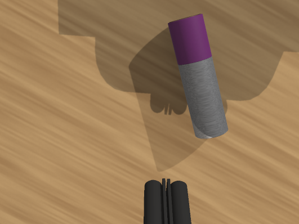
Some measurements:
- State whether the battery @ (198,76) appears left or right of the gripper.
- right
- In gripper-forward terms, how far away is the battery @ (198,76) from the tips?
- around 3.2 centimetres
